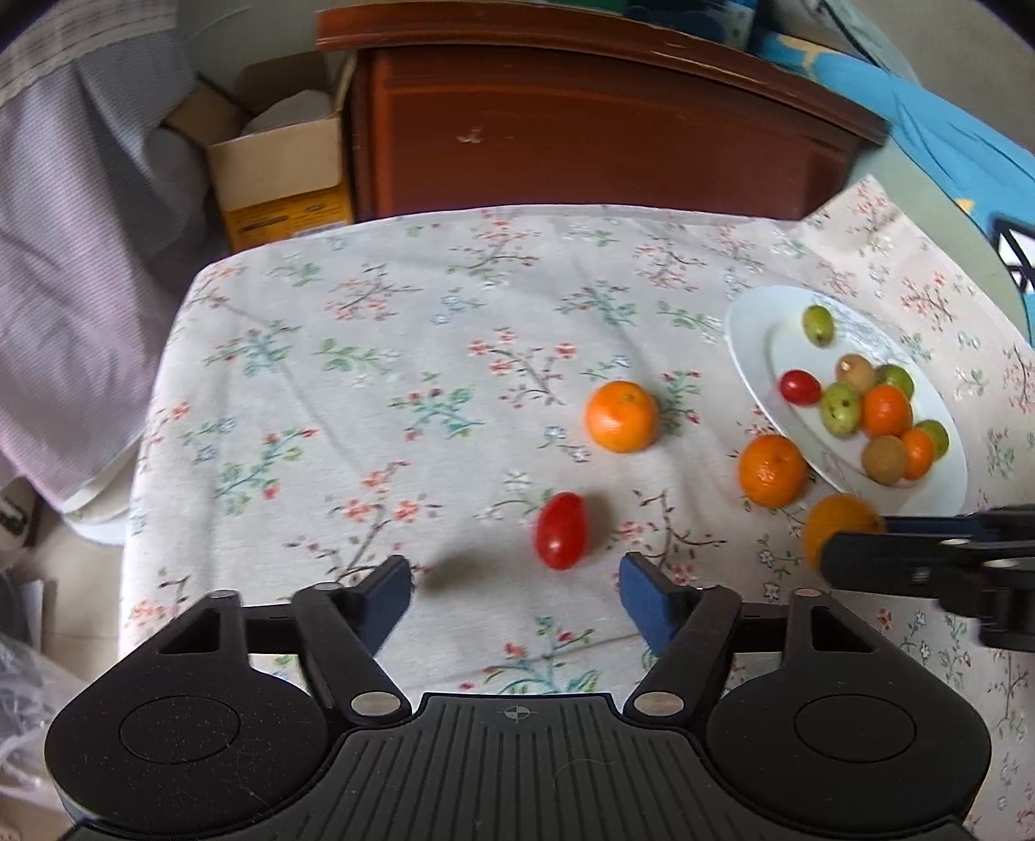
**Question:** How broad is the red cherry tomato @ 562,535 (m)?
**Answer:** 0.019

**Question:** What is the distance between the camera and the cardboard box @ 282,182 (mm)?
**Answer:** 353

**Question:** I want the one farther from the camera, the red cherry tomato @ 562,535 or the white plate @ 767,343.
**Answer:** white plate

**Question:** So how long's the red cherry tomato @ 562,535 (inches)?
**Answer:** 1.1

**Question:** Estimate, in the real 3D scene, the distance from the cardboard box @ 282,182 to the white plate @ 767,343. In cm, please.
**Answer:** 41.9

